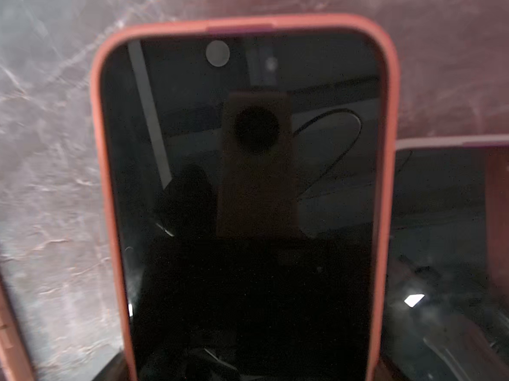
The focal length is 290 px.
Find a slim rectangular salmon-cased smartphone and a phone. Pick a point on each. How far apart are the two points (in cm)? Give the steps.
Slim rectangular salmon-cased smartphone: pixel (203, 213), depth: about 8.2 cm
Phone: pixel (504, 218), depth: about 10.0 cm
Offset across the image: about 10.2 cm
Depth offset = 10.0 - 8.2 = 1.8 cm
Total distance = sqrt(offset across the image^2 + depth offset^2) = sqrt(10.2^2 + 1.8^2) = 10.4 cm
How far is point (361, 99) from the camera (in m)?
0.072
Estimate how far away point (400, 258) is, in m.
0.108
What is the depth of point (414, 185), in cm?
10.2
